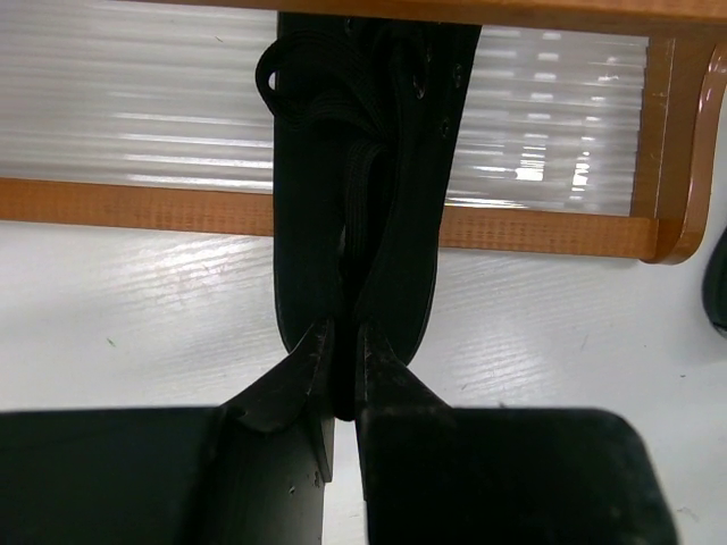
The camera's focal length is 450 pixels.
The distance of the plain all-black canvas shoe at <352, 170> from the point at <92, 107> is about 165 mm.
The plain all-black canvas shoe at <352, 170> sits 143 mm from the camera.
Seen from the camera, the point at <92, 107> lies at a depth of 223 mm.
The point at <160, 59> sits 222 mm from the camera.
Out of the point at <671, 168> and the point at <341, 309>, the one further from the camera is the point at <671, 168>.
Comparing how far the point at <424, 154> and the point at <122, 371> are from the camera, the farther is the point at <122, 371>.
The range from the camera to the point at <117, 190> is 210 mm.
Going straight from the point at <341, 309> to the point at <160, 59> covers 168 mm.
